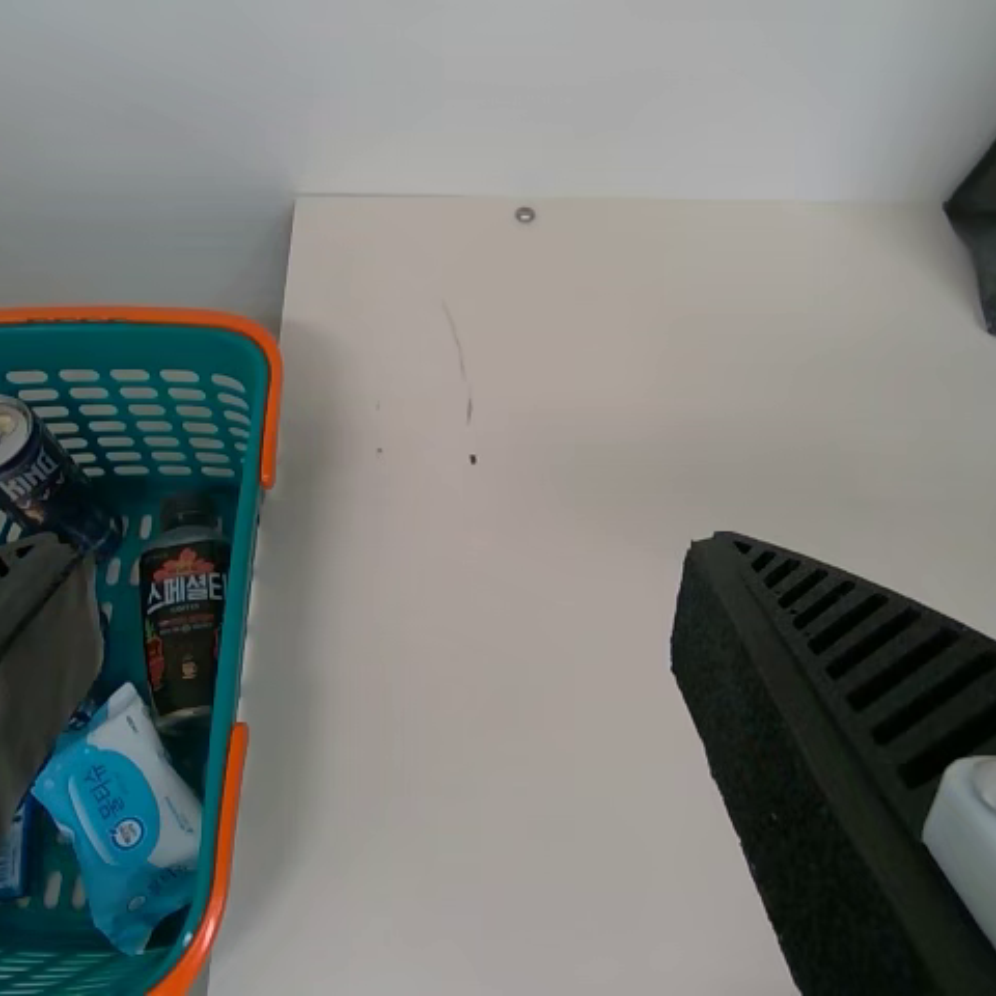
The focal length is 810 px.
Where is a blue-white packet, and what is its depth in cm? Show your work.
Pixel: (113, 793)
Edges: (75, 733), (173, 911)
Size in the image = √((173 - 75)² + (911 - 733)²) = 203 px
Actual size ≈ 12.5 cm
Distance = focal length × actual size / size in the image = 810 × 12.5 / 203 = 49.9 cm
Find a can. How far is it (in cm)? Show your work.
Pixel: (1, 447)
Edges: (5, 508), (67, 453)
Size in the image = √((67 - 5)² + (508 - 453)²) = 83 px
Actual size ≈ 5.1 cm
Distance = focal length × actual size / size in the image = 810 × 5.1 / 83 = 49.8 cm
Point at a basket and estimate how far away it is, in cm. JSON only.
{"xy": [158, 395], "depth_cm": 54.8}
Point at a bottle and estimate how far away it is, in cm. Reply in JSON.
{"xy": [185, 561], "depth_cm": 54.3}
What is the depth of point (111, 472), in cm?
62.3
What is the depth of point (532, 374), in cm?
53.0
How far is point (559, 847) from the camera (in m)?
0.403
